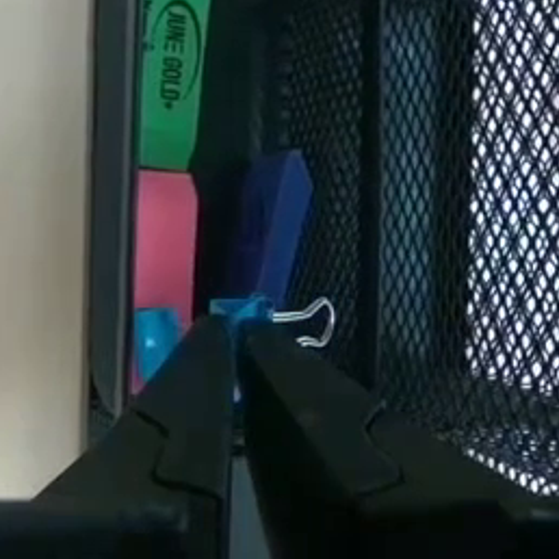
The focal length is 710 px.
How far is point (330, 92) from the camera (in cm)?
15.9
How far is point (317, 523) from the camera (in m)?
0.071
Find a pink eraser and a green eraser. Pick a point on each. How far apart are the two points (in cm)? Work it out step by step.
Pink eraser: pixel (167, 241), depth ≈ 15.7 cm
Green eraser: pixel (174, 57), depth ≈ 15.7 cm
Difference in the image plane ≈ 4.1 cm
Depth difference = 15.7 - 15.7 = 0.0 cm
Distance = √(difference in the image plane² + depth difference²) = √(4.1² + 0.0²) = 4.1 cm
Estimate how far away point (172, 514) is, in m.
0.035
